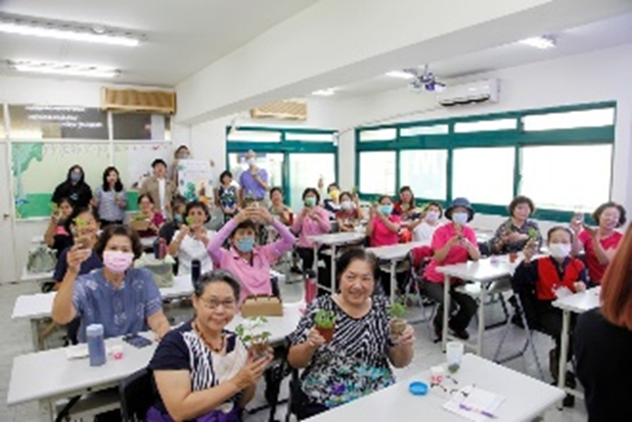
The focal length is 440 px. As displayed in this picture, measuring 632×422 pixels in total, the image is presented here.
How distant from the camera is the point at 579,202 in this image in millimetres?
6242

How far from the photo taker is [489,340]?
4336 mm

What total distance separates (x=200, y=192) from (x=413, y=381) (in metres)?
6.47

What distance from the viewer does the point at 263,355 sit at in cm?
175

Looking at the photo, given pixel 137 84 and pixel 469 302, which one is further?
pixel 137 84

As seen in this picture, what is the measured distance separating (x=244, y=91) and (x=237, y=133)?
3603mm

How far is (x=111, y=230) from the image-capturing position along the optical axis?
8.28 ft

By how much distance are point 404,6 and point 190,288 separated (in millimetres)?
2601

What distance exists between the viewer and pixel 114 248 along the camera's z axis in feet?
7.98

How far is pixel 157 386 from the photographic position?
64.2 inches

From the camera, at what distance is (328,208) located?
7.88 m

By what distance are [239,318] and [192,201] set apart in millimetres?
1901

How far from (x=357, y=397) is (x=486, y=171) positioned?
20.5 feet

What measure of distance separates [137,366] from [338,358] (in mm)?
954

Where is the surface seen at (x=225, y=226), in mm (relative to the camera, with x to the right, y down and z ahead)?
(-680, 115, 3279)

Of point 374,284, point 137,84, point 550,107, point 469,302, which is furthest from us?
point 137,84

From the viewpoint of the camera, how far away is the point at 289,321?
106 inches

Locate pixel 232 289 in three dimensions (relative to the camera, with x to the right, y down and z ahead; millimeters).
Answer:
(-356, 335, 1864)

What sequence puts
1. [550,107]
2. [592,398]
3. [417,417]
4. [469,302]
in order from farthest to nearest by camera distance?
[550,107]
[469,302]
[417,417]
[592,398]

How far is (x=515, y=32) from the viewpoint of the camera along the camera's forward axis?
9.38 feet

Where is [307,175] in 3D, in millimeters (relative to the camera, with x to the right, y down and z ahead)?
(-197, -808, 10039)

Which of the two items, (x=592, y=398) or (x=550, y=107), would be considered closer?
(x=592, y=398)

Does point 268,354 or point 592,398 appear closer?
point 592,398
